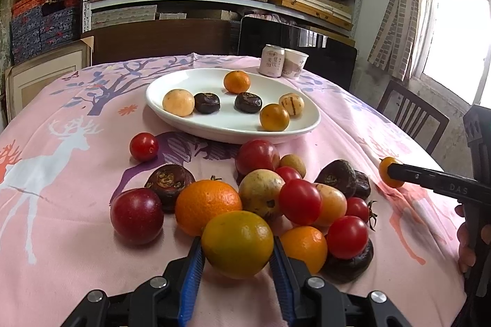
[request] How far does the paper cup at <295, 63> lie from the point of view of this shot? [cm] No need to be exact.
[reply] Roughly 51 cm from the viewpoint.
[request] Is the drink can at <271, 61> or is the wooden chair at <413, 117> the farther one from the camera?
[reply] The wooden chair is the more distant one.
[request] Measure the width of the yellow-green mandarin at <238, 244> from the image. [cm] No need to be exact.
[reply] Looks like 4 cm.
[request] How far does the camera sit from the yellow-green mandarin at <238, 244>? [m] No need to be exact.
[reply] 0.10 m.
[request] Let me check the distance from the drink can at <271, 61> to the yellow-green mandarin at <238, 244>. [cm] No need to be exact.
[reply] Roughly 56 cm in a straight line.
